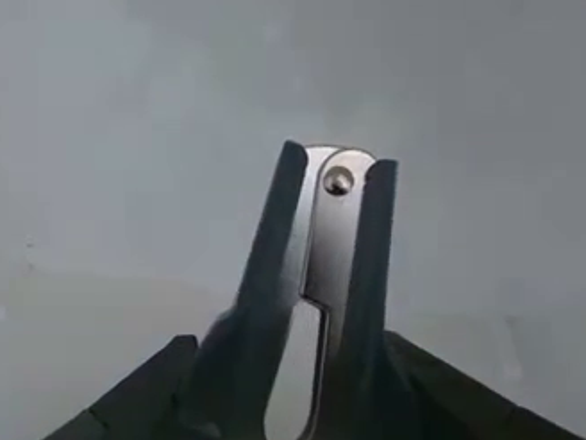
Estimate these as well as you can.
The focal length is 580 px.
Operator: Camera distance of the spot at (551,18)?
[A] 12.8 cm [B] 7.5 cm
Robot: A
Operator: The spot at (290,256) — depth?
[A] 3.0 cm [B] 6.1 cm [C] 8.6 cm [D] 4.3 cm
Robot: C
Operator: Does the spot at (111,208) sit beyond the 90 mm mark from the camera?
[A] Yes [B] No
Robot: A
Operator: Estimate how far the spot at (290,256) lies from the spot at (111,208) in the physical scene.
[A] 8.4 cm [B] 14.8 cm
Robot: A
